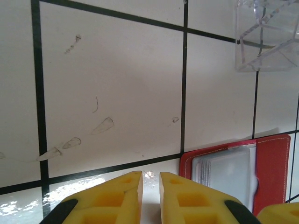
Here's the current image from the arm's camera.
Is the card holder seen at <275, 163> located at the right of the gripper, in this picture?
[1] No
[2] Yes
2

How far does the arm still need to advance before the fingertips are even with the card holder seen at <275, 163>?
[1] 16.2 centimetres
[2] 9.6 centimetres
2

